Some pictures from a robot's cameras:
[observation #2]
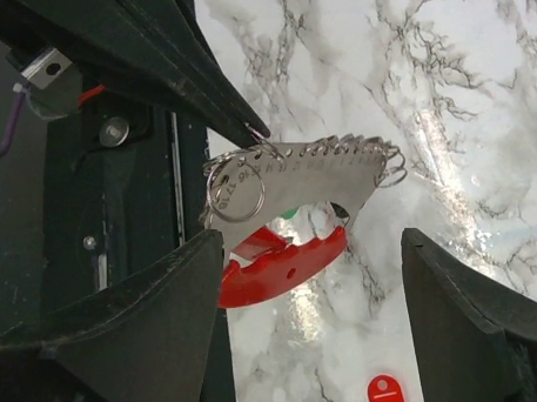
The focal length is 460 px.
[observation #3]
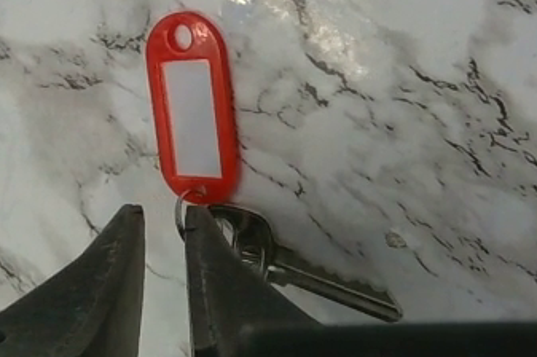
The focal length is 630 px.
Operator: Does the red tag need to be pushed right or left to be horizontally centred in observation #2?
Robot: Left
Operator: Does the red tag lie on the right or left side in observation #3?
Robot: Left
